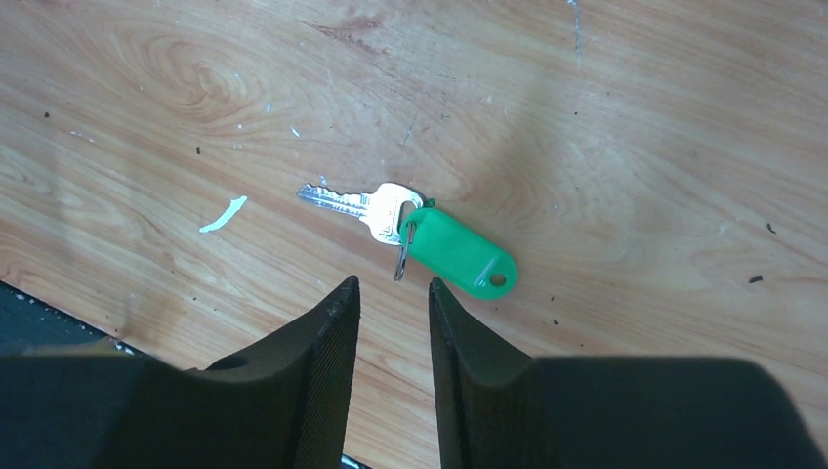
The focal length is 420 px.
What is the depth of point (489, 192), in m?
0.153
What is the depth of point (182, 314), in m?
0.220
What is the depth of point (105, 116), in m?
0.186
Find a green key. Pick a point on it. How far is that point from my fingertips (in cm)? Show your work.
Where the fingertips would meet: pixel (393, 287), depth ~ 14.9 cm
Green key: pixel (467, 259), depth ~ 16.0 cm
Ahead = object depth - fingertip depth = 16.0 - 14.9 = 1.1 cm
Right of the fingertips ~ 2.8 cm
Down from the fingertips ~ -0.9 cm
Straight-line distance = sqrt(ahead**2 + right**2 + down**2) = sqrt(1.1**2 + 2.8**2 + (-0.9)**2) = 3.1 cm
